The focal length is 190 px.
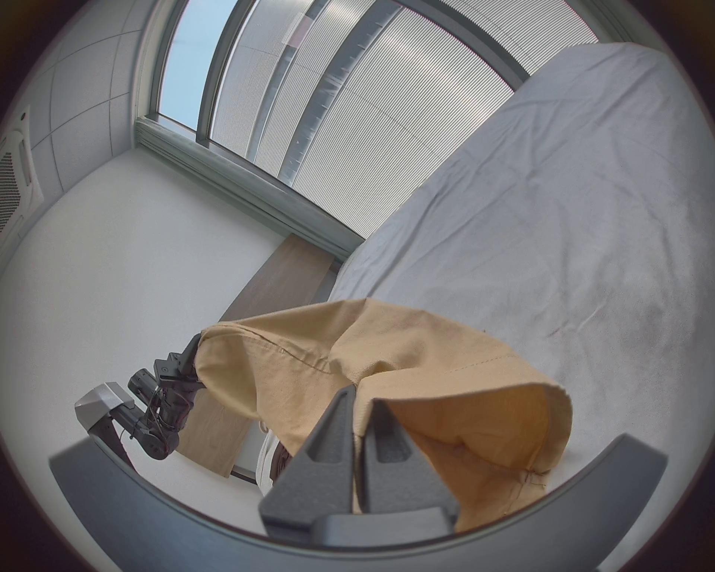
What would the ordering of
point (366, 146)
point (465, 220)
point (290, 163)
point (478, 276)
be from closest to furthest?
point (478, 276)
point (465, 220)
point (366, 146)
point (290, 163)

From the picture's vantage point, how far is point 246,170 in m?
1.125

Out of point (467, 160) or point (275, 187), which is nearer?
point (467, 160)

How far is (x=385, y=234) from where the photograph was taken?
0.940 meters

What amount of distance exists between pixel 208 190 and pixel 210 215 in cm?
29.6

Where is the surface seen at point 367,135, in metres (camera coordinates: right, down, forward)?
(0.060, -0.868, 0.938)

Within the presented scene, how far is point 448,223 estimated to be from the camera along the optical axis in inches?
17.93

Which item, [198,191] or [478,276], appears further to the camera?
[198,191]

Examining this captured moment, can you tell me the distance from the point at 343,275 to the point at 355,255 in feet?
0.578

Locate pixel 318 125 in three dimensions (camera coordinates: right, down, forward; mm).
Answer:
(-230, -973, 948)

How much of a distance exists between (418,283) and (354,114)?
106.6cm

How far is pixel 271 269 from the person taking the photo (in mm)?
1195

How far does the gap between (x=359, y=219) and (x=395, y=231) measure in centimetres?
59.0

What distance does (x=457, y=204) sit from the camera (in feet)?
1.526

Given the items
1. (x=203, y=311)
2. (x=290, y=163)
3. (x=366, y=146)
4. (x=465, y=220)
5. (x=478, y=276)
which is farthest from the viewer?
(x=290, y=163)

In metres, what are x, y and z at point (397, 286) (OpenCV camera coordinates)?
(0.109, 0.001, 0.519)

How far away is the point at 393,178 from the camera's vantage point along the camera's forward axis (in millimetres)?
1077

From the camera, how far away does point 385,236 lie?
91.8cm

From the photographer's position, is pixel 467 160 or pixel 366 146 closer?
pixel 467 160

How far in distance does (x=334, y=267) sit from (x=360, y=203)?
20.24 inches

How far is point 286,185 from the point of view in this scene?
1.300 metres

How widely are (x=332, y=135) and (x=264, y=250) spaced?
899 millimetres

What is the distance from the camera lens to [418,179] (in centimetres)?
103.9
